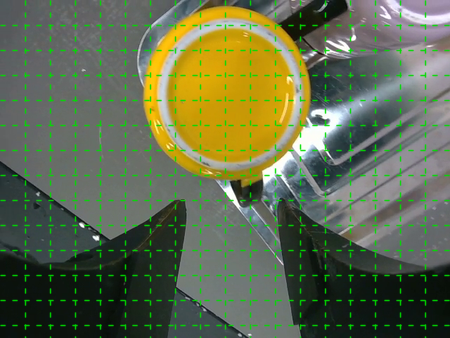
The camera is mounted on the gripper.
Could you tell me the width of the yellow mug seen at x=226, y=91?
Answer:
~3.1 inches
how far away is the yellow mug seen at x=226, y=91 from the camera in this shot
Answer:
~5.1 inches
